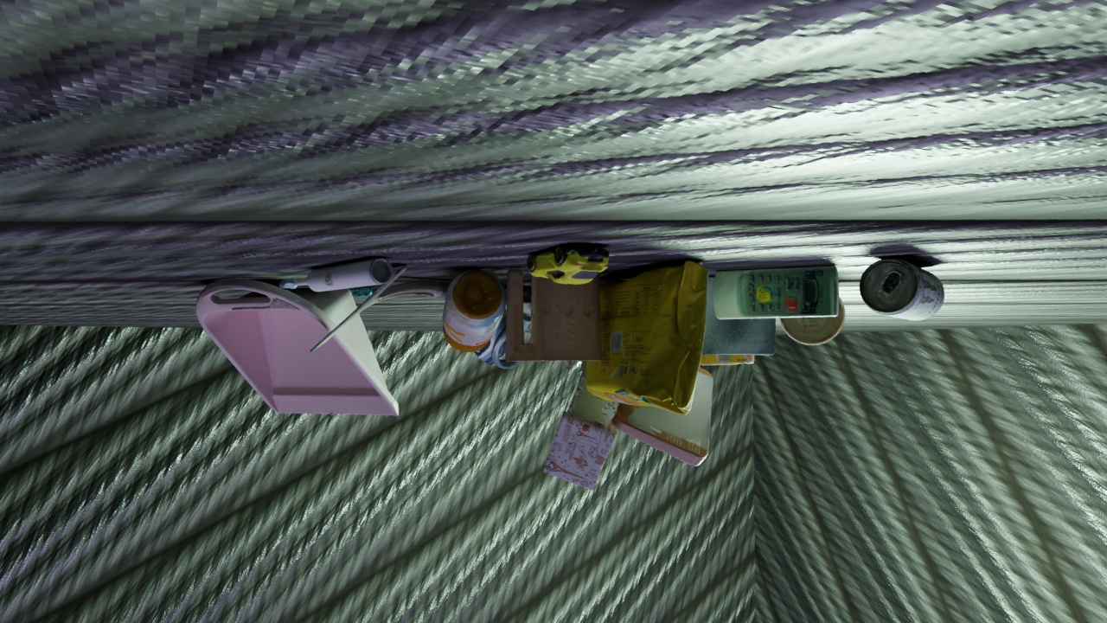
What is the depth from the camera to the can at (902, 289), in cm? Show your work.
Edges: (859, 289), (944, 289)
Real size parallel to the image plane ≈ 8.9 cm
Size in the image = 944 - 859 = 85 px
Focal length ≈ 790 px
Depth = focal length · real size / size in the image = 790 · 8.9 / 85 = 82.7 cm
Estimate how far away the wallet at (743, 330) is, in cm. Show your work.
Edges: (713, 276), (713, 355)
Real size parallel to the image plane ≈ 9.9 cm
Size in the image = 355 - 276 = 79 px
Depth = focal length · real size / size in the image = 790 · 9.9 / 79 = 99.0 cm
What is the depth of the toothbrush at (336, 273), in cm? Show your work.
Edges: (281, 287), (393, 267)
Real size parallel to the image plane ≈ 12.3 cm
Size in the image = √((393 - 281)² + (287 - 267)²) = 114 px
Depth = focal length · real size / size in the image = 790 · 12.3 / 114 = 85.2 cm
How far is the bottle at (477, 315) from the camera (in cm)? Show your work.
Edges: (474, 270), (473, 352)
Real size parallel to the image plane ≈ 9.9 cm
Size in the image = √((474 - 473)² + (352 - 270)²) = 82 px
Depth = focal length · real size / size in the image = 790 · 9.9 / 82 = 95.4 cm
